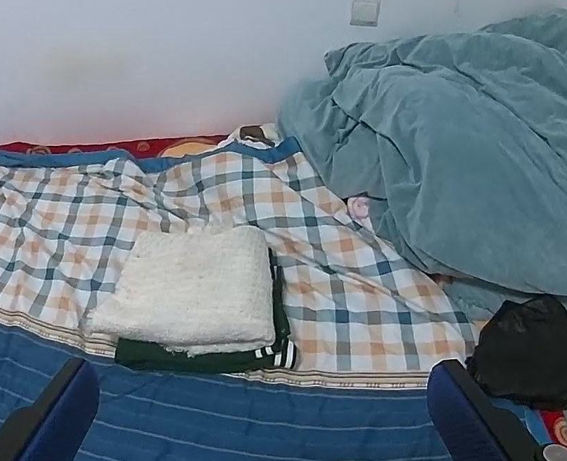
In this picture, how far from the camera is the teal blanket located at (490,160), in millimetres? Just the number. 1039
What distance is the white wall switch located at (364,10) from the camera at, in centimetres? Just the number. 129.7
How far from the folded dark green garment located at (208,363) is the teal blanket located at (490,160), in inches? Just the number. 33.9
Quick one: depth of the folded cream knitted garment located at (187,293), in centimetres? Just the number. 91.2
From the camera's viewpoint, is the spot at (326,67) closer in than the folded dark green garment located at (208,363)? no
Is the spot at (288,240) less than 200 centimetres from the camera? yes
